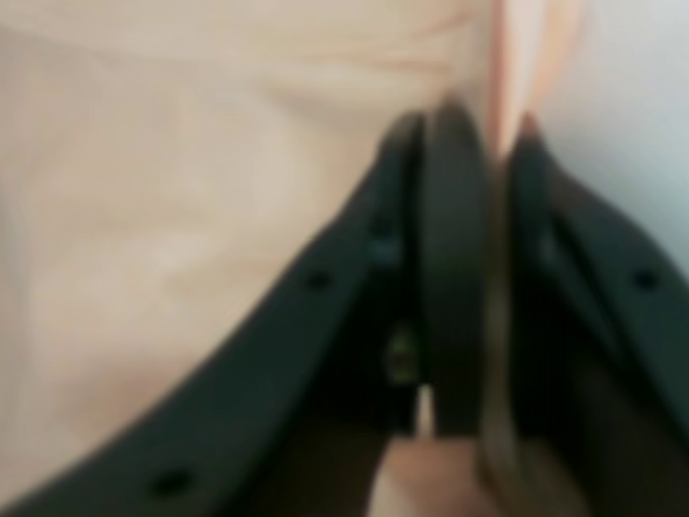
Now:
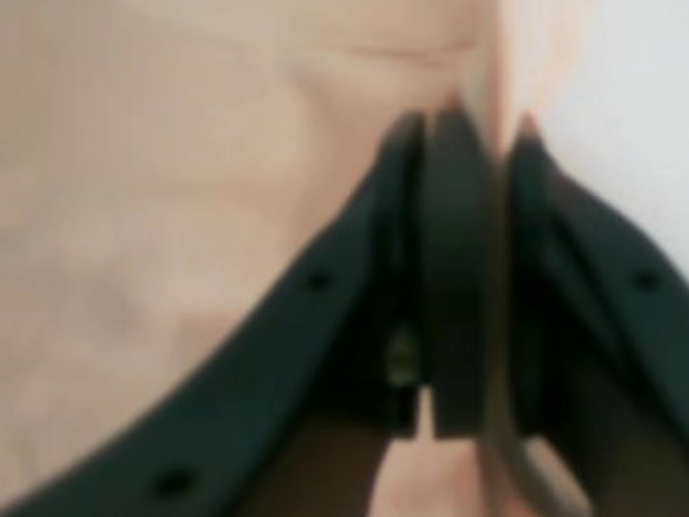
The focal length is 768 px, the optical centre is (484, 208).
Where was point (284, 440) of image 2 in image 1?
on the gripper
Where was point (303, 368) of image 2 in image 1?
on the gripper
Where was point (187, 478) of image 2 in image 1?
on the gripper
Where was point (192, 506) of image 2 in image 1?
on the gripper
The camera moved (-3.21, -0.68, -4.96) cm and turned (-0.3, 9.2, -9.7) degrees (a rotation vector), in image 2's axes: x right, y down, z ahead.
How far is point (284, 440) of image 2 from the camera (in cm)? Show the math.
Match in image 1: it moves with the camera, so can't triangulate
Depth ≈ 6.4 cm
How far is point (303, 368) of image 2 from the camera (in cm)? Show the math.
Match in image 1: it moves with the camera, so can't triangulate
Depth ≈ 7.1 cm
